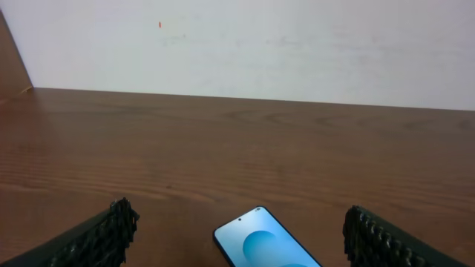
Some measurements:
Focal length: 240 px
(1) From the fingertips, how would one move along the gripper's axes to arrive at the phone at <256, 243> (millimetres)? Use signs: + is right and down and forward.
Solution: +19, +147, +109
